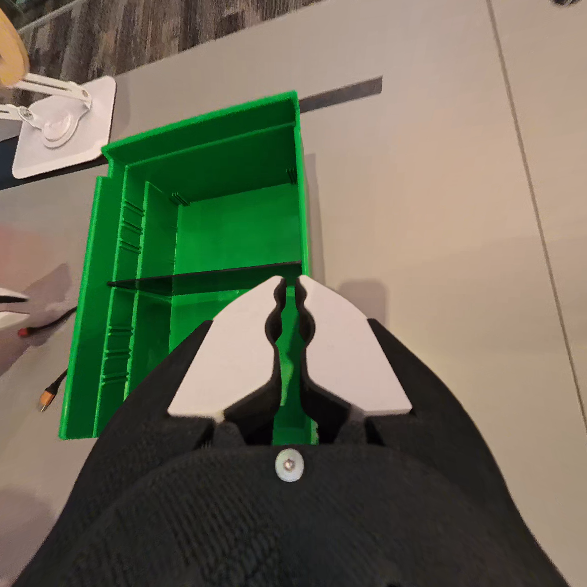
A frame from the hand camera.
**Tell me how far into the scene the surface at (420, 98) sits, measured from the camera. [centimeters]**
roughly 28.5cm

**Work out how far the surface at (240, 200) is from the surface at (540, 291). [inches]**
roughly 13.1in

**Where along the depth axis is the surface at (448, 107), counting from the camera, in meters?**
roughly 0.275m

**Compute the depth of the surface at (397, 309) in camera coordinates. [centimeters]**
roughly 25.1cm

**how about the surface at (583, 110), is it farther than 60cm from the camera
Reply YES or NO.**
NO

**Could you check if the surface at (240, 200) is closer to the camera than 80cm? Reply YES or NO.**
YES

